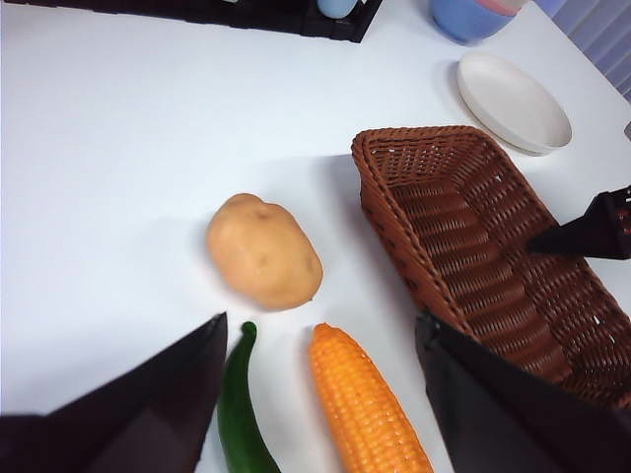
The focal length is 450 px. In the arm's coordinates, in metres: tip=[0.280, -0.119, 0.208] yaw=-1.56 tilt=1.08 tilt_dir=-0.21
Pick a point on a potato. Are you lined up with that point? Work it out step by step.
Potato: pixel (259, 248)
Where the gripper would land, going straight down: (204, 466)
Offset right in the image ≈ 0.005 m
Offset up in the image ≈ 0.119 m
Image right, in the arm's axes = (cos(yaw), sin(yaw)) = (cos(-1.56), sin(-1.56)) = (0.011, -1.000)
Image up, in the arm's axes = (-sin(yaw), cos(yaw)) = (1.000, 0.011)
Move = offset right * image right + offset up * image up = 0.005 * (0.011, -1.000) + 0.119 * (1.000, 0.011) = (0.119, -0.004) m
Target = tip + move = (0.280, -0.119) + (0.119, -0.004) = (0.399, -0.123) m
Length of the move = sqrt(0.119^2 + (-0.004)^2) = 0.119 m
Lined up (within 0.02 m)? 0.119 >= 0.02, so no
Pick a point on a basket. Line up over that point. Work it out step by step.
Basket: pixel (455, 214)
Where the gripper would land, going straight down: (204, 466)
Offset right in the image ≈ 0.208 m
Offset up in the image ≈ 0.241 m
Image right, in the arm's axes = (cos(yaw), sin(yaw)) = (cos(-1.56), sin(-1.56)) = (0.011, -1.000)
Image up, in the arm's axes = (-sin(yaw), cos(yaw)) = (1.000, 0.011)
Move = offset right * image right + offset up * image up = 0.208 * (0.011, -1.000) + 0.241 * (1.000, 0.011) = (0.243, -0.205) m
Target = tip + move = (0.280, -0.119) + (0.243, -0.205) = (0.523, -0.324) m
Length of the move = sqrt(0.243^2 + (-0.205)^2) = 0.318 m
Lined up before the move (within 0.02 m)? 0.318 >= 0.02, so no
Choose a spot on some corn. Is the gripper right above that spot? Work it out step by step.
Corn: pixel (376, 439)
Where the gripper would land, going straight down: (204, 466)
Offset right in the image ≈ 0.085 m
Offset up in the image ≈ 0.009 m
Image right, in the arm's axes = (cos(yaw), sin(yaw)) = (cos(-1.56), sin(-1.56)) = (0.011, -1.000)
Image up, in the arm's axes = (-sin(yaw), cos(yaw)) = (1.000, 0.011)
Move = offset right * image right + offset up * image up = 0.085 * (0.011, -1.000) + 0.009 * (1.000, 0.011) = (0.010, -0.085) m
Target = tip + move = (0.280, -0.119) + (0.010, -0.085) = (0.290, -0.204) m
Length of the move = sqrt(0.010^2 + (-0.085)^2) = 0.086 m
Lined up (within 0.02 m)? 0.086 >= 0.02, so no
